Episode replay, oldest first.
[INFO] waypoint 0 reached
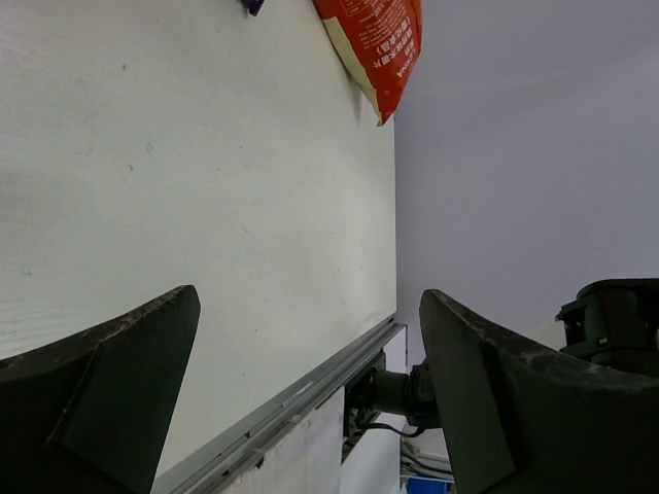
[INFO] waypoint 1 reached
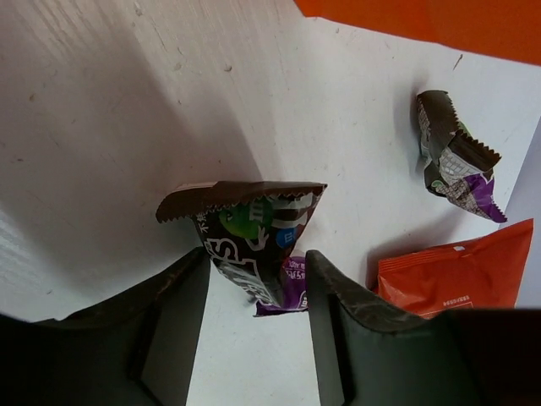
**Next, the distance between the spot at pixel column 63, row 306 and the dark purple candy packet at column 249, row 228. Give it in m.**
Straight line: 0.080 m.

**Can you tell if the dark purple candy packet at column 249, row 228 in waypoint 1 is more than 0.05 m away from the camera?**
yes

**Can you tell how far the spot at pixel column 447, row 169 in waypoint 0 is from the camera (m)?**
It's about 0.846 m away.

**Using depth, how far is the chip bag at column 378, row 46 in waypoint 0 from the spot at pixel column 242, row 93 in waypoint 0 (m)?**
About 0.253 m apart.

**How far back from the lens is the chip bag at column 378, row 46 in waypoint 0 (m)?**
I'd estimate 0.501 m.

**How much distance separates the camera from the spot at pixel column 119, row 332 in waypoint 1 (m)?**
About 0.062 m.

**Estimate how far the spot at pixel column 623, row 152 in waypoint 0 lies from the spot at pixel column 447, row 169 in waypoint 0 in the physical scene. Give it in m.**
The distance is about 0.310 m.

